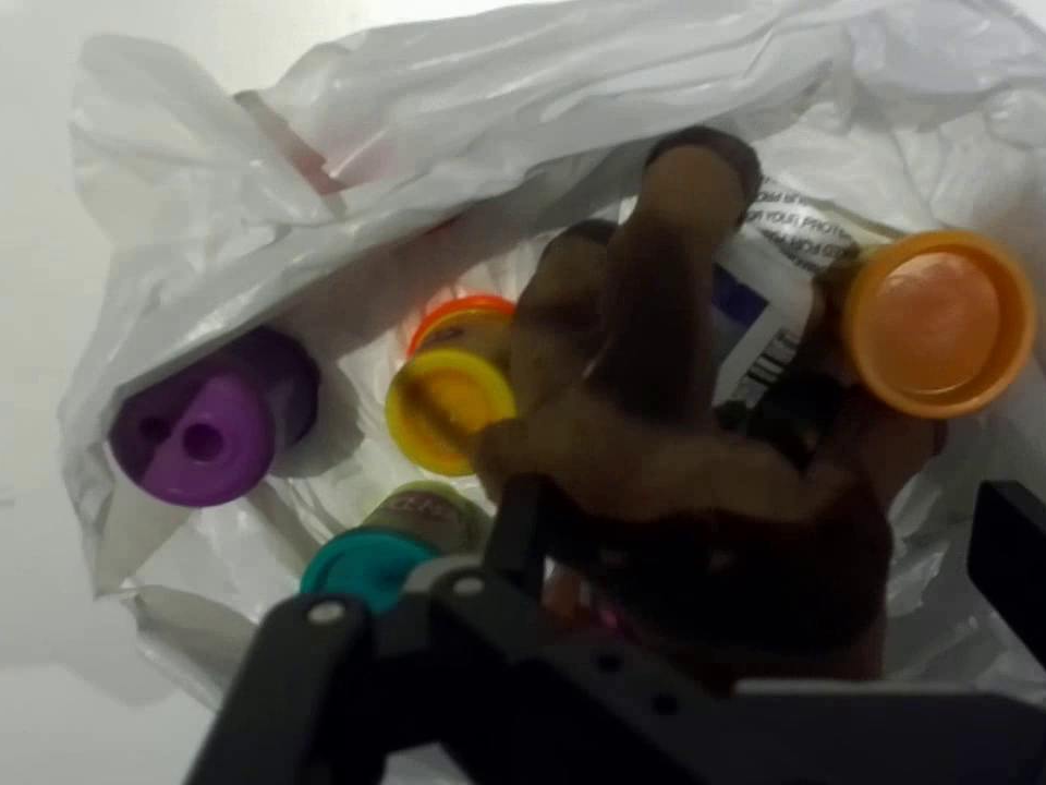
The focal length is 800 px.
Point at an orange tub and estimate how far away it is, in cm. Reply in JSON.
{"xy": [938, 324], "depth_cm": 21.5}
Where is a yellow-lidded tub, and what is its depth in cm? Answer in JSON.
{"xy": [451, 411], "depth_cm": 22.3}
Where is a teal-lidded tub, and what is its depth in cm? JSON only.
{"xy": [362, 566], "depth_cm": 24.0}
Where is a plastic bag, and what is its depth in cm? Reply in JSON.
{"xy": [586, 87], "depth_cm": 19.6}
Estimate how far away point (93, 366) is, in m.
0.203
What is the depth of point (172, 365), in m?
0.207
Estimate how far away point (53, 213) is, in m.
0.264
